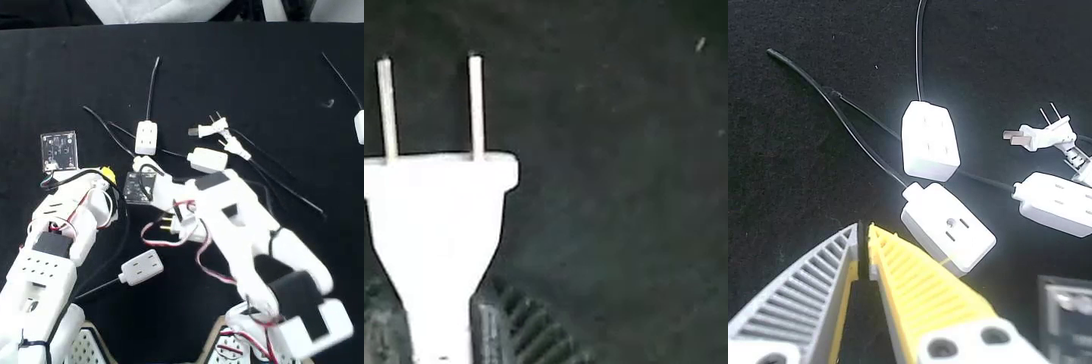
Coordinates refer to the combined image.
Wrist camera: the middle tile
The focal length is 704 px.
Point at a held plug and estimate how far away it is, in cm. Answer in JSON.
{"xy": [436, 214], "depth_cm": 10.5}
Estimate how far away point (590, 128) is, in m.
0.11
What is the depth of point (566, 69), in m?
0.10
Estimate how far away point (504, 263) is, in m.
0.12
